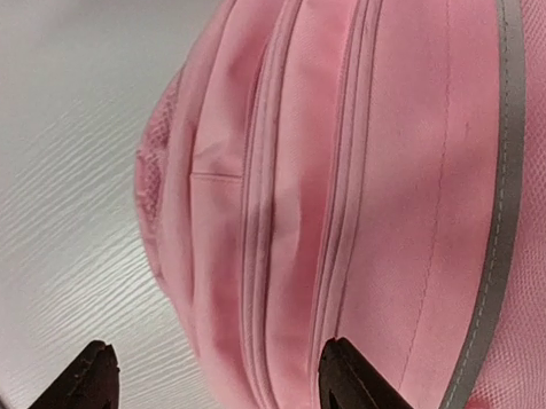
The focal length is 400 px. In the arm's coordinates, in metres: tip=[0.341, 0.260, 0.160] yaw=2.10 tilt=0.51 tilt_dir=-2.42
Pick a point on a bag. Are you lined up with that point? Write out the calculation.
Bag: at (366, 162)
Where the gripper would land: (243, 297)
Gap right in the image ≈ 0.043 m
Gap up in the image ≈ 0.051 m
Image right, in the arm's axes = (cos(yaw), sin(yaw)) = (cos(2.10), sin(2.10)) = (-0.505, 0.863)
Image up, in the arm's axes = (-sin(yaw), cos(yaw)) = (-0.863, -0.505)
Move = gap right * image right + gap up * image up = 0.043 * (-0.505, 0.863) + 0.051 * (-0.863, -0.505) = (-0.066, 0.011) m
Goal = tip + move = (0.341, 0.260) + (-0.066, 0.011) = (0.275, 0.271) m
Length of the move = sqrt((-0.066)^2 + 0.011^2) = 0.067 m
Lined up (within 0.02 m)? 0.067 >= 0.02, so no
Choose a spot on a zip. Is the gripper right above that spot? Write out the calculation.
Zip: at (259, 159)
Where the gripper would land: (243, 297)
Gap right in the image ≈ 0.007 m
Gap up in the image ≈ 0.054 m
Image right, in the arm's axes = (cos(yaw), sin(yaw)) = (cos(2.10), sin(2.10)) = (-0.505, 0.863)
Image up, in the arm's axes = (-sin(yaw), cos(yaw)) = (-0.863, -0.505)
Move = gap right * image right + gap up * image up = 0.007 * (-0.505, 0.863) + 0.054 * (-0.863, -0.505) = (-0.050, -0.021) m
Goal = tip + move = (0.341, 0.260) + (-0.050, -0.021) = (0.291, 0.239) m
Length of the move = sqrt((-0.050)^2 + (-0.021)^2) = 0.054 m
Lined up (within 0.02 m)? 0.054 >= 0.02, so no
